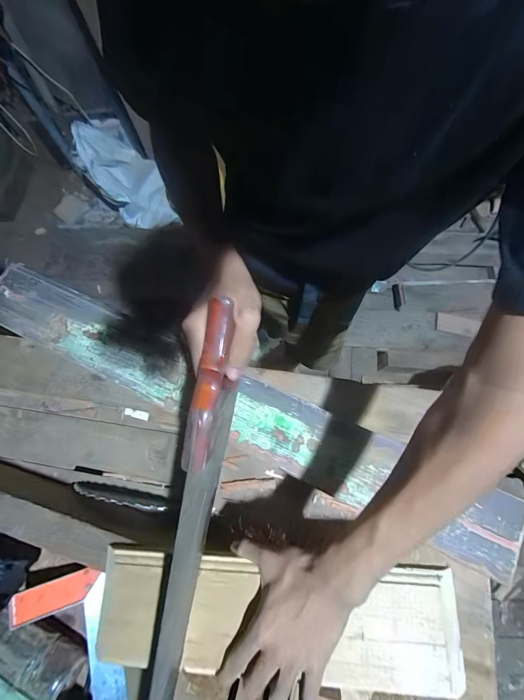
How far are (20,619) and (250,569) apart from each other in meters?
0.340

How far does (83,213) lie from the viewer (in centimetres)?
168.8

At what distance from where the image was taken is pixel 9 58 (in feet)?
4.137

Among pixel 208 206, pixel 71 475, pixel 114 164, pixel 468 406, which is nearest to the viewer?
pixel 468 406

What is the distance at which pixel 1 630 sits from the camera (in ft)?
1.315

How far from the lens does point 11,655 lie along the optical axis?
1.283 ft

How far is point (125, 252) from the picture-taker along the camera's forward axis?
5.149ft

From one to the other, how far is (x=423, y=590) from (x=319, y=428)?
20.7cm

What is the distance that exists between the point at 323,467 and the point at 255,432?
11.2cm

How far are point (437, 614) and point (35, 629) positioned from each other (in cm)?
50.6

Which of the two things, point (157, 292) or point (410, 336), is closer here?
point (410, 336)

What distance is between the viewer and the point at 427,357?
1.361 metres

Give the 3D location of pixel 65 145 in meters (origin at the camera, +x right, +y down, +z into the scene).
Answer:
(-1.010, -1.048, 1.577)

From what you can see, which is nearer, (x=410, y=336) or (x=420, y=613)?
(x=420, y=613)

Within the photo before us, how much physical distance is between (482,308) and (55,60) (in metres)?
2.108

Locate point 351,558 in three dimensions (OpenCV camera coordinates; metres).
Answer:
(0.081, 0.190, 0.280)

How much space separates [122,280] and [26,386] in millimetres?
1087

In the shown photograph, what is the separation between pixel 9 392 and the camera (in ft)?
1.870

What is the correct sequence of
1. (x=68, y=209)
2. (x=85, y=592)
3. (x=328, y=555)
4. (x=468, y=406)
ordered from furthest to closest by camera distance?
(x=68, y=209)
(x=85, y=592)
(x=328, y=555)
(x=468, y=406)

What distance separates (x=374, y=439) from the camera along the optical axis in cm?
45.0

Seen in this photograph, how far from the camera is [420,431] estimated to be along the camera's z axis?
0.281 m

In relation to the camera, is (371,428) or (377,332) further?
(377,332)

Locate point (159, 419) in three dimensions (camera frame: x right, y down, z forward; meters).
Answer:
(-0.178, 0.120, 0.533)
